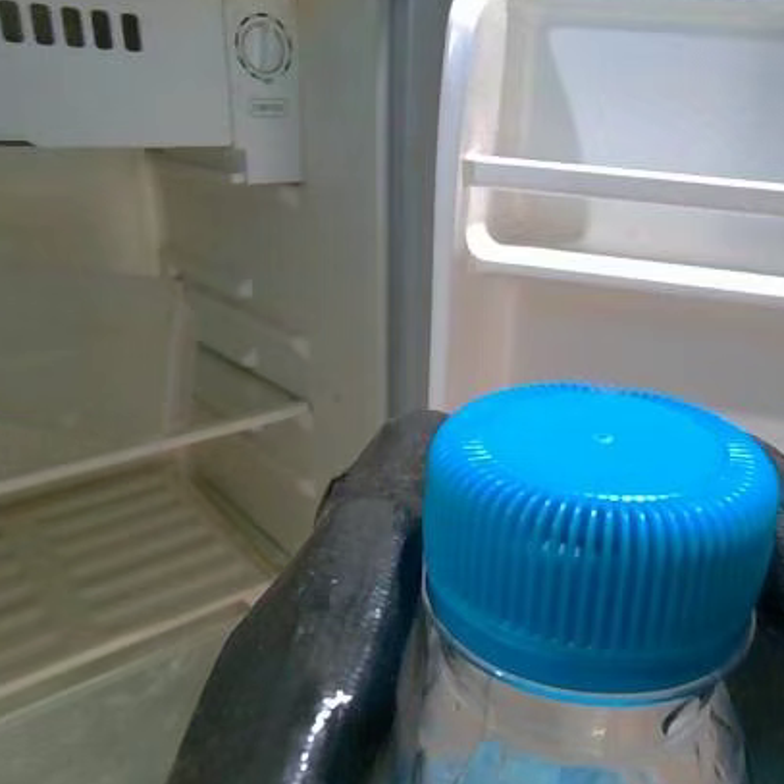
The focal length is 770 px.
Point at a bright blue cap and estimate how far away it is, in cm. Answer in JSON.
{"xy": [603, 519], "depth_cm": 5.9}
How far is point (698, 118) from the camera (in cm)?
40.1
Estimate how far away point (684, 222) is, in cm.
39.6
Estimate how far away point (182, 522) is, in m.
0.74
